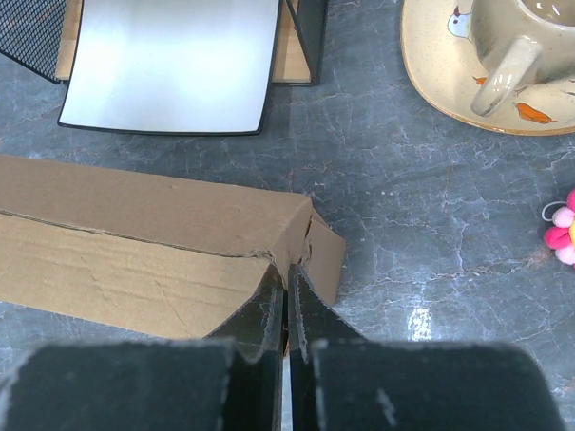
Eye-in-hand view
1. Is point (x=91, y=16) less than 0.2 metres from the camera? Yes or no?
No
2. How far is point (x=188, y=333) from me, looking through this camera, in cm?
16.4 centimetres
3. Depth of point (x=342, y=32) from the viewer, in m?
0.352 metres
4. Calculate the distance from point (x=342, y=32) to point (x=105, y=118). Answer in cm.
24.4 centimetres
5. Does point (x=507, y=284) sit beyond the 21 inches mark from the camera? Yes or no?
No
